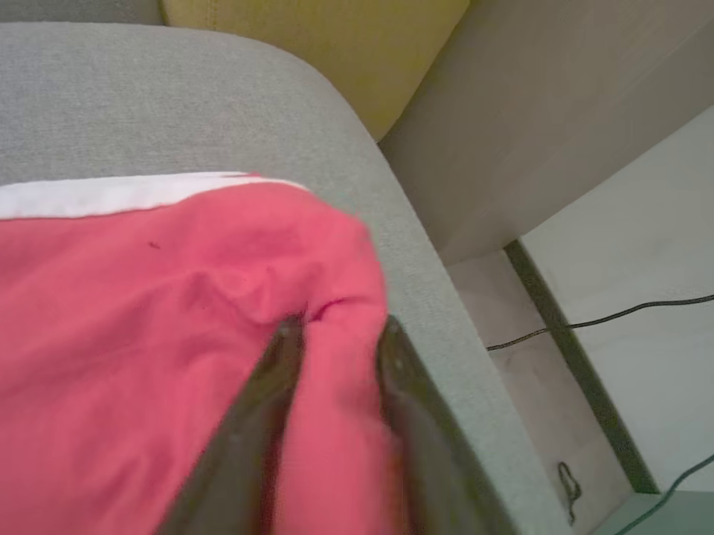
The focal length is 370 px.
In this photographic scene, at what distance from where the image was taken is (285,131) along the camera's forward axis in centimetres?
21.8

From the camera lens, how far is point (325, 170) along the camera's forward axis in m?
0.215

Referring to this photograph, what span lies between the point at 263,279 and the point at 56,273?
81 mm

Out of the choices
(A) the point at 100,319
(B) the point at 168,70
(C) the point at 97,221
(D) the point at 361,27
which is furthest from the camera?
(D) the point at 361,27

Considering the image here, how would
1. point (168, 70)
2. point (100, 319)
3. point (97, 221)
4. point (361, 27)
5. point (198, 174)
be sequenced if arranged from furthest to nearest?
1. point (361, 27)
2. point (168, 70)
3. point (198, 174)
4. point (97, 221)
5. point (100, 319)

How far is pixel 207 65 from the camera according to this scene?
226 mm

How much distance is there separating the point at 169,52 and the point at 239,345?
0.193 metres

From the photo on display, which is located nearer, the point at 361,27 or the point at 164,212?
the point at 164,212

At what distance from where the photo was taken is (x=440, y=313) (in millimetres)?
200

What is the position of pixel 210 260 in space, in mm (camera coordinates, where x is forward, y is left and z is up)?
(148, 60, 3)

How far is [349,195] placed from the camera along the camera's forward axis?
21.3 cm

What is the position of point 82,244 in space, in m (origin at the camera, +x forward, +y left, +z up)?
(0.146, 0.115, 0.010)

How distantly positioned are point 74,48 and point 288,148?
130 mm

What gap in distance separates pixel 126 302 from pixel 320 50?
1.148 feet

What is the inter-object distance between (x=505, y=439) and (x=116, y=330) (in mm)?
180

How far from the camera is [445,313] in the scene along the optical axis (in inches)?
7.92

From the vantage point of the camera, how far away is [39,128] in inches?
6.29

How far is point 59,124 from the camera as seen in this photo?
165 millimetres

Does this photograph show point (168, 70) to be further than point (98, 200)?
Yes

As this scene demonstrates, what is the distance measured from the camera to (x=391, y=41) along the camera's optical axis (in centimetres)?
41.7

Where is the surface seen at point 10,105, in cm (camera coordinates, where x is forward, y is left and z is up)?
(16.1, 16.2, 7.7)

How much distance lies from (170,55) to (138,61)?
20 millimetres

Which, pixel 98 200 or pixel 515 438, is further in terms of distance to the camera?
pixel 515 438
